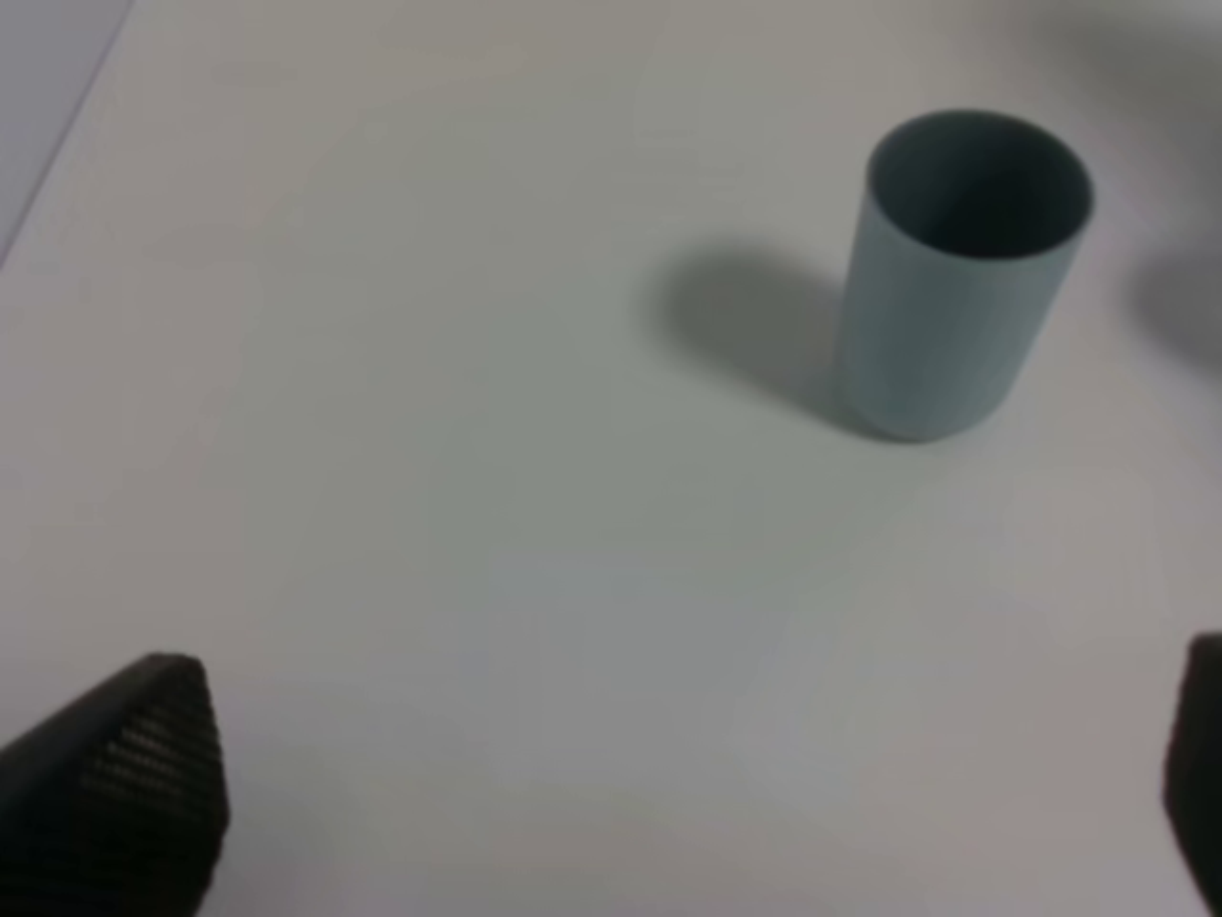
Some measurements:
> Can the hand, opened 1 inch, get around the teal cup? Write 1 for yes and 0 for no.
0
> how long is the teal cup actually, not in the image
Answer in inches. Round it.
Best guess, 4 inches.
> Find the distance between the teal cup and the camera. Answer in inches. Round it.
It's about 15 inches away.
